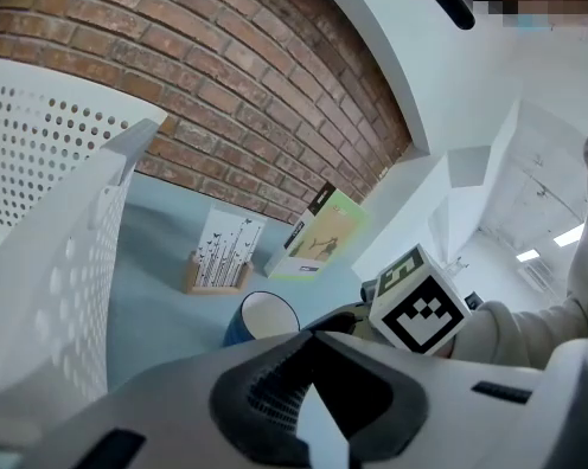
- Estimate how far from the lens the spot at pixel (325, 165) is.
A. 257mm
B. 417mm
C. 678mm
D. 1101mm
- C
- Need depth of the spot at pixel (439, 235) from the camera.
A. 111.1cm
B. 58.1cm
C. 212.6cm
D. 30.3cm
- C
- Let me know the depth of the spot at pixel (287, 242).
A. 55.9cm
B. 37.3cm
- B
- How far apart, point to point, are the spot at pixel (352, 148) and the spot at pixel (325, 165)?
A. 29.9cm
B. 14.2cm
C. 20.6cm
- B
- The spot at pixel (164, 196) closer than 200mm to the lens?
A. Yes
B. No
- B
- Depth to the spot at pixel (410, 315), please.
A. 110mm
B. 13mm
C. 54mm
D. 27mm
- A
